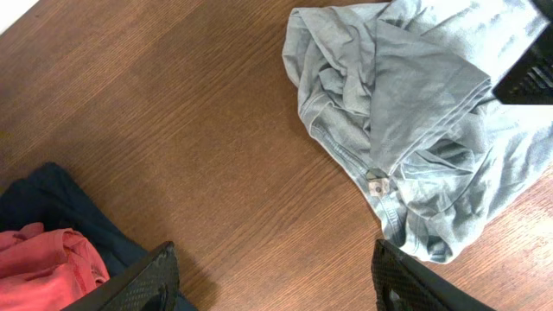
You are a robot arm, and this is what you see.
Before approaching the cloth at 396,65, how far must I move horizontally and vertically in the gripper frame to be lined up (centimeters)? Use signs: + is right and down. 12.3, -3.0
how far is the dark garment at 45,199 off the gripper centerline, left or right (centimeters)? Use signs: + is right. -26.7
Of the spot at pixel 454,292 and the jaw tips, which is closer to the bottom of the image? the spot at pixel 454,292
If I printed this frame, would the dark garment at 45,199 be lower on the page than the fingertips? no
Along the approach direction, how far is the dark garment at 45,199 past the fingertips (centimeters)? 19.4
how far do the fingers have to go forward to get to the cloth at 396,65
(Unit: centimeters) 23.0
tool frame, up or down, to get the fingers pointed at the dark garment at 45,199 down
